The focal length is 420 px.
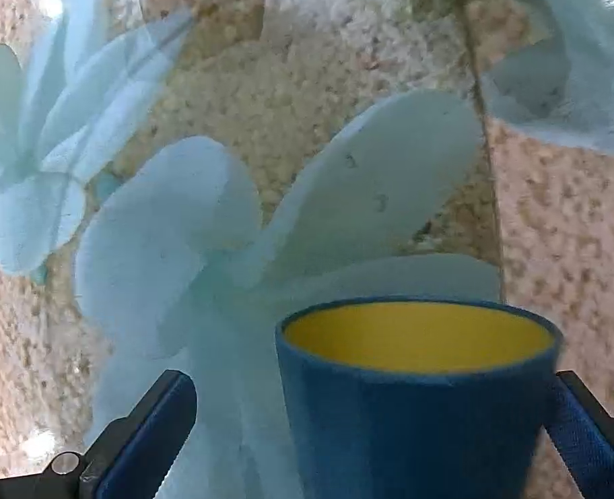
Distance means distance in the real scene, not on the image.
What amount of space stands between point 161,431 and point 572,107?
191mm

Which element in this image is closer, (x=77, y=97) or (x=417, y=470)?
(x=417, y=470)

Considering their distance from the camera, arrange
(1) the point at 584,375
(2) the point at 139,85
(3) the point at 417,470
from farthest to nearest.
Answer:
(2) the point at 139,85 → (1) the point at 584,375 → (3) the point at 417,470

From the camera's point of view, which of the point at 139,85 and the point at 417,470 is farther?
the point at 139,85

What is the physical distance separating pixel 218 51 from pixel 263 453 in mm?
166

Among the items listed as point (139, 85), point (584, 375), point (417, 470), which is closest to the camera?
point (417, 470)

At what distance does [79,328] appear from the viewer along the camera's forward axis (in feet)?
0.53

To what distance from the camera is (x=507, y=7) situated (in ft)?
0.48

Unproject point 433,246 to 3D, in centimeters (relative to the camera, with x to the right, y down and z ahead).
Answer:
(4.7, -0.1, 14.8)

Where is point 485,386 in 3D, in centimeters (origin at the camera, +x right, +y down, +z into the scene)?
(3.4, 2.7, 7.2)

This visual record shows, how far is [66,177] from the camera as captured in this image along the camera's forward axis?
164 mm

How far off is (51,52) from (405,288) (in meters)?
0.21

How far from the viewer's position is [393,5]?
15.2cm

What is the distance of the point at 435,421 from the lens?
73 mm

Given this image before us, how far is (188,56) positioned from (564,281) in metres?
0.18

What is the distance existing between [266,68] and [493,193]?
0.339 ft

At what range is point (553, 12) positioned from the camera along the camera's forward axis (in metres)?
0.14

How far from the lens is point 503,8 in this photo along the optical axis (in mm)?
147

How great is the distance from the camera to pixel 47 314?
16.4 cm

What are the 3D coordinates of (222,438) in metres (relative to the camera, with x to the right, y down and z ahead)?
(-0.037, 0.076, 0.155)

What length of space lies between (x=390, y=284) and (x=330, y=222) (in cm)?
3.2

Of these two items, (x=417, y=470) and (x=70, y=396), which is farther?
(x=70, y=396)

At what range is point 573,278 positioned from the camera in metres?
0.14
